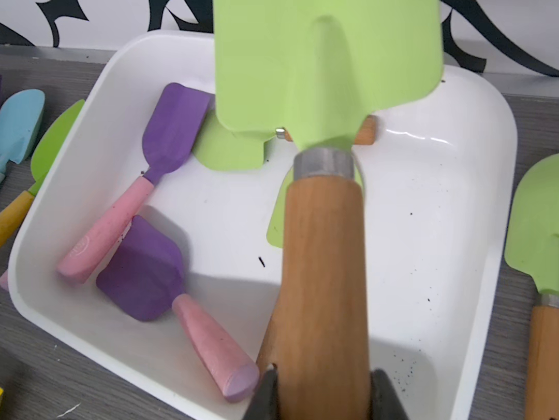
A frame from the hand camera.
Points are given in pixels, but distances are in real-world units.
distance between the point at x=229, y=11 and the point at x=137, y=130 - 28 centimetres.
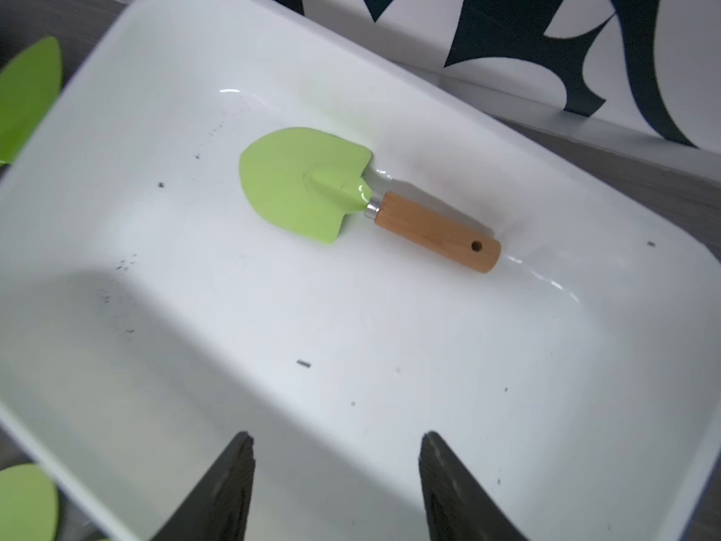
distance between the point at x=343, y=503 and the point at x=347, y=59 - 25 centimetres.
